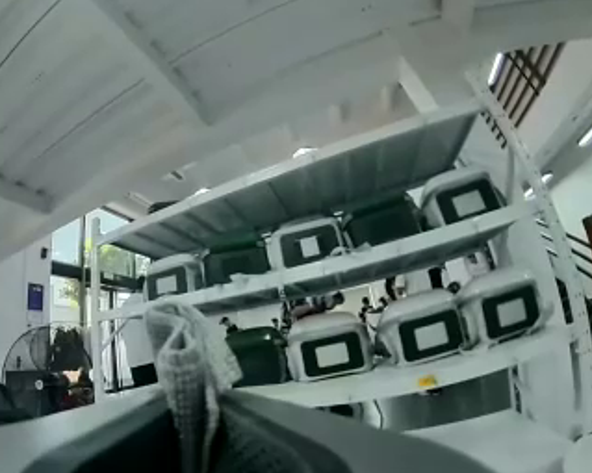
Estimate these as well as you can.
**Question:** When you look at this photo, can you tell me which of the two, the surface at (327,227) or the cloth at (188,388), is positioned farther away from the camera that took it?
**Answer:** surface at (327,227)

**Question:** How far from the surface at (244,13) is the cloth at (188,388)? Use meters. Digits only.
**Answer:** 1.96

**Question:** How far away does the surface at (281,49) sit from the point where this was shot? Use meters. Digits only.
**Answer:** 1.78

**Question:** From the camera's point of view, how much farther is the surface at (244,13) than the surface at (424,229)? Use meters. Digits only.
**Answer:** 0.29

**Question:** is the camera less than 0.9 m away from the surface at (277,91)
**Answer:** No

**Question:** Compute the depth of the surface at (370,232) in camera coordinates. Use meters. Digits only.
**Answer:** 1.15

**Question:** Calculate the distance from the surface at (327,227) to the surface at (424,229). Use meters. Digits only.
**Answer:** 0.39

